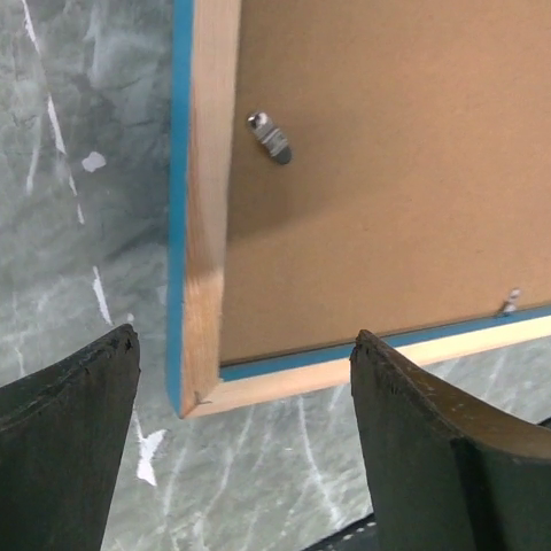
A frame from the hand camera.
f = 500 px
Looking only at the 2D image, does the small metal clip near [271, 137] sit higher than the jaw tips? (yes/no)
Yes.
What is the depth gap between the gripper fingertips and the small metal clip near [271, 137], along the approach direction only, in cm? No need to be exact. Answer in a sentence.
For the fingertips to be even with the small metal clip near [271, 137], the arm must advance 7 centimeters.
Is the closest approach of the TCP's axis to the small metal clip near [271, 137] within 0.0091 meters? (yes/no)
no
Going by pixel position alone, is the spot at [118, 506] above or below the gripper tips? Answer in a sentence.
The spot at [118, 506] appears below the gripper tips in the picture.
